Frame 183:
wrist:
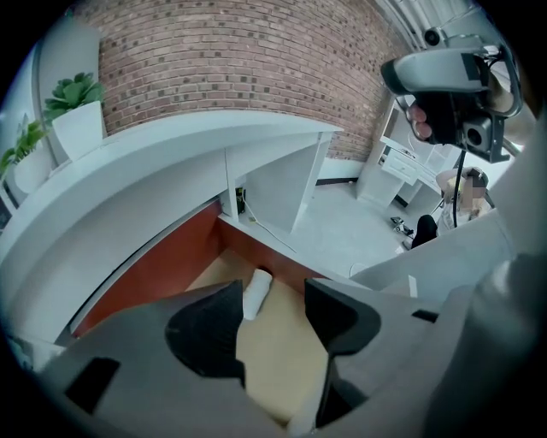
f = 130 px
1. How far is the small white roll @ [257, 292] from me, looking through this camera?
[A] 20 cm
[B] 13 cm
[A]
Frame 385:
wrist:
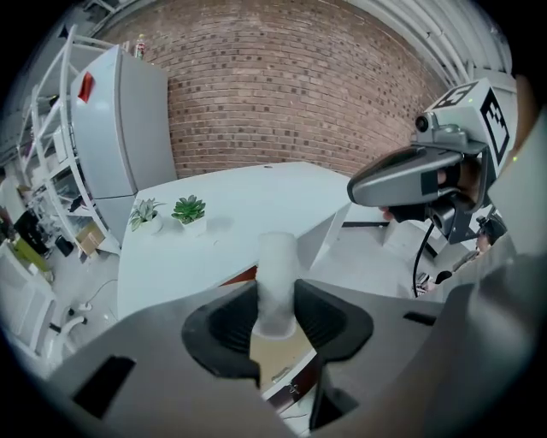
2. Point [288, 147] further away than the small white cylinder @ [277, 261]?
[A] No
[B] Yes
[B]
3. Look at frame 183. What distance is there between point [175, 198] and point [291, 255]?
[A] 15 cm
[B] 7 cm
[A]
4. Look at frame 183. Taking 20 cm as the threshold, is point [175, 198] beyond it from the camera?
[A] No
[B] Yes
[A]
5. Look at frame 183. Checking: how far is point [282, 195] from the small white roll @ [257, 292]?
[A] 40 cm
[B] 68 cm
[B]
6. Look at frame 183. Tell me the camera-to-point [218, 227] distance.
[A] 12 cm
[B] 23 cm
[B]
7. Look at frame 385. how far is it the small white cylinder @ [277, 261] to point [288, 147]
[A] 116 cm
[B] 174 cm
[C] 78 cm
[A]
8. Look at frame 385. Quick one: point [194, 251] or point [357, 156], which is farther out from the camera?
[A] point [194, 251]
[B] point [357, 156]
[B]
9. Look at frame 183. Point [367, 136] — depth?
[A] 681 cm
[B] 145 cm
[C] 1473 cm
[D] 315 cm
[B]
